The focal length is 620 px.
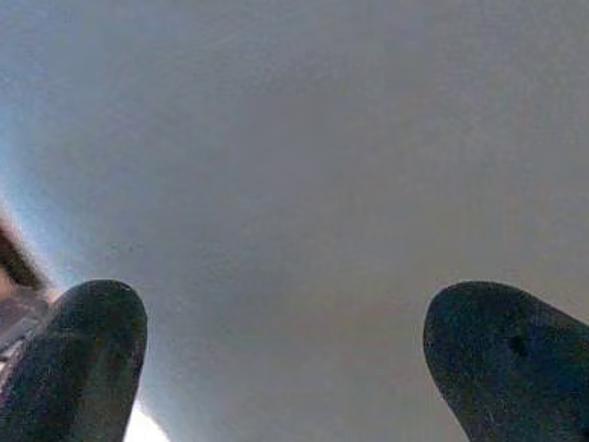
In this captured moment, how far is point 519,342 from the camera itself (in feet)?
0.260

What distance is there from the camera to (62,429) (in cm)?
5.9

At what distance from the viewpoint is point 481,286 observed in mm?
100

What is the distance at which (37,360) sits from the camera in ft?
0.222

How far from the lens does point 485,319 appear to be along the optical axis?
0.088 m

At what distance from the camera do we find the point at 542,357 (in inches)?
2.97

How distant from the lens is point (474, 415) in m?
0.087

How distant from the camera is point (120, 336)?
8.3 cm

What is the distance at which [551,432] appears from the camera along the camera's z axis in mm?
69
